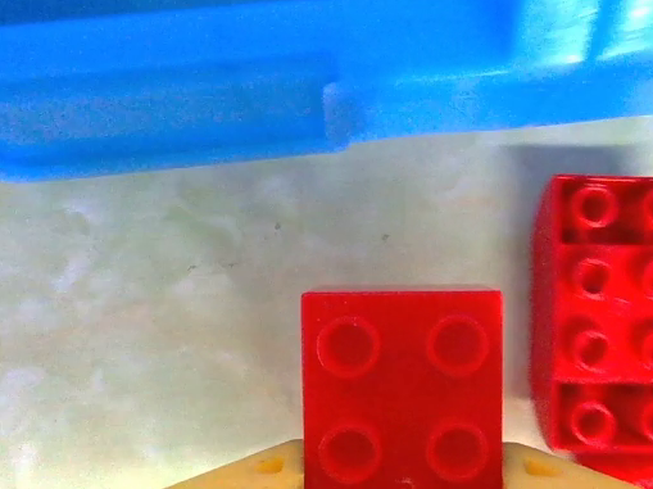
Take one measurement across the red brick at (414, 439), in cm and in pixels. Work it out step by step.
Real size: about 3.0 cm
Opposite edges: (304, 440), (501, 439)
Size in pixels = sqrt((501 - 304)^2 + (440 - 439)^2) = 197 px
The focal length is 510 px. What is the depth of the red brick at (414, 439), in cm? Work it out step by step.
Depth = focal length * real size / size in pixels = 510 * 3.0 / 197 = 7.8 cm
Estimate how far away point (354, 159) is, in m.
0.133
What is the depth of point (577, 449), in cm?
11.3
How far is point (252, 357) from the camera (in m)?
0.132
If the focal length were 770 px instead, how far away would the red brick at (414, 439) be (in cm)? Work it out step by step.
Depth = focal length * real size / size in pixels = 770 * 3.0 / 197 = 11.7 cm
